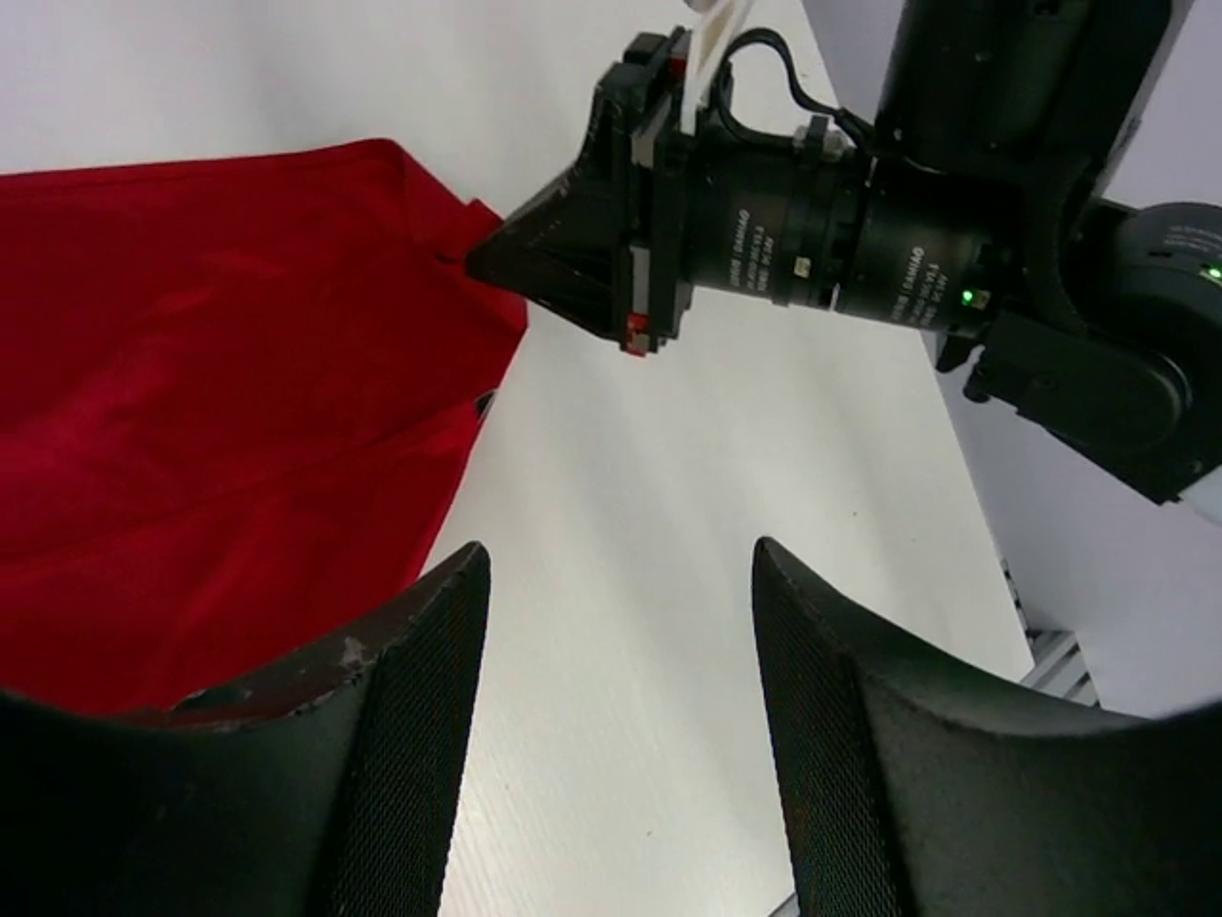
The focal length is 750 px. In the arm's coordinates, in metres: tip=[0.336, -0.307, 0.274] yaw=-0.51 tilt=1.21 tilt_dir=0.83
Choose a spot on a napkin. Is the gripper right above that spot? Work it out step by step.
Napkin: at (212, 402)
Where the gripper would land: (334, 619)
Offset right in the picture ≈ -0.066 m
Offset up in the picture ≈ 0.098 m
Picture right, in the arm's axes = (cos(yaw), sin(yaw)) = (cos(-0.51), sin(-0.51)) = (0.873, -0.488)
Picture up, in the arm's axes = (-sin(yaw), cos(yaw)) = (0.488, 0.873)
Move = offset right · picture right + offset up · picture up = -0.066 · (0.873, -0.488) + 0.098 · (0.488, 0.873) = (-0.010, 0.118) m
Goal = tip + move = (0.336, -0.307) + (-0.010, 0.118) = (0.326, -0.189) m
Distance to move = √((-0.010)² + 0.118²) = 0.118 m
Lined up (within 0.02 m)? 0.118 ≥ 0.02, so no
